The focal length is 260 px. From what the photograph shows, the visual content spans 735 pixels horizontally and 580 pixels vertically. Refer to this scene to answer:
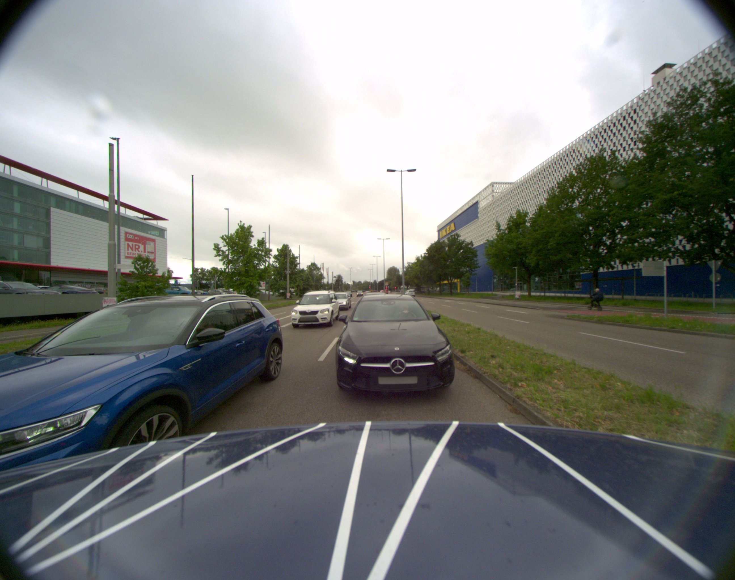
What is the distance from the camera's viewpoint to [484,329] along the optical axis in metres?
10.3

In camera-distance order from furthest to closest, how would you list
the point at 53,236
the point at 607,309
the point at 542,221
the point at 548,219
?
the point at 53,236, the point at 542,221, the point at 548,219, the point at 607,309

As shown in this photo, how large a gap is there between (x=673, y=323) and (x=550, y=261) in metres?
25.6

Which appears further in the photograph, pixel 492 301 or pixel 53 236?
pixel 53 236

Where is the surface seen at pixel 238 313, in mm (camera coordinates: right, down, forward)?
(-1936, 305, 3819)

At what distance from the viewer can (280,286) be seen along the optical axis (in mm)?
46680

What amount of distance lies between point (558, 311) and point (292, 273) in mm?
41221

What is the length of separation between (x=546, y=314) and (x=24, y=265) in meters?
87.8

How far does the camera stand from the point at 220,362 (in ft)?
10.00

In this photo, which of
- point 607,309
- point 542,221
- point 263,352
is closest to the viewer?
point 263,352

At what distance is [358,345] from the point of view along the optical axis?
3.70 meters

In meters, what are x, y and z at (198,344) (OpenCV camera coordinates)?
(-2.16, 0.66, 3.27)

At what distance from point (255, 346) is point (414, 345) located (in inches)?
95.3

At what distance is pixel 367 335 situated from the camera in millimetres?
4174

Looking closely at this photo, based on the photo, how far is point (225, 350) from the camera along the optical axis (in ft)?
10.7

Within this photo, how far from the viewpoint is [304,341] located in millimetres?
8858

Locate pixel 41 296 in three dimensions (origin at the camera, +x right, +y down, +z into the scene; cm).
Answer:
(-1987, 25, 1565)

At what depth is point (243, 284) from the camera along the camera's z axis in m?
34.0

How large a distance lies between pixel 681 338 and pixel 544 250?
2621 centimetres

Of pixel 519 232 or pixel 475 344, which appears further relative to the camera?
pixel 519 232

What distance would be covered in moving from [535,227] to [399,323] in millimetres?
41965

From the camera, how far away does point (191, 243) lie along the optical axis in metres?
21.3
